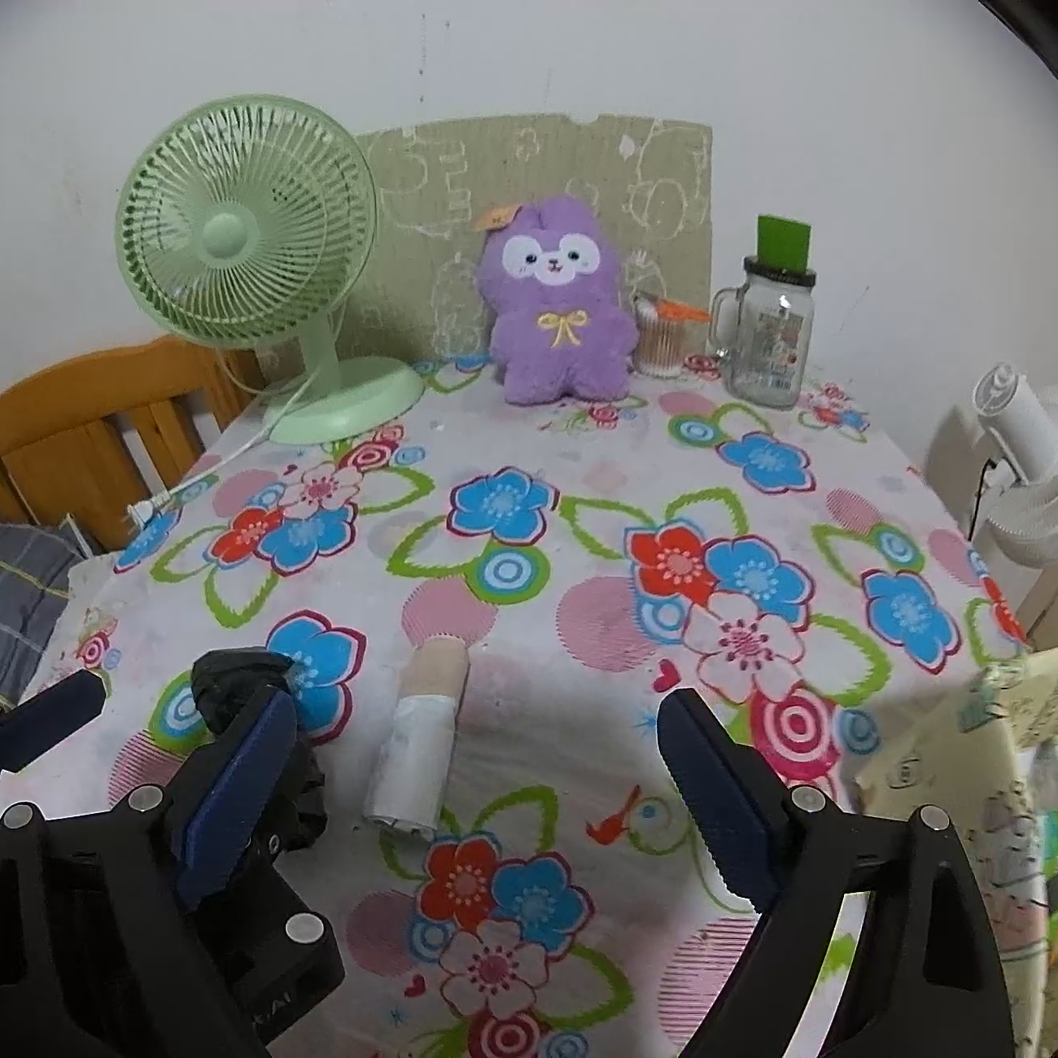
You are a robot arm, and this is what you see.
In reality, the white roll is 3.0 cm wide.
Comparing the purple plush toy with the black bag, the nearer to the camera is the black bag.
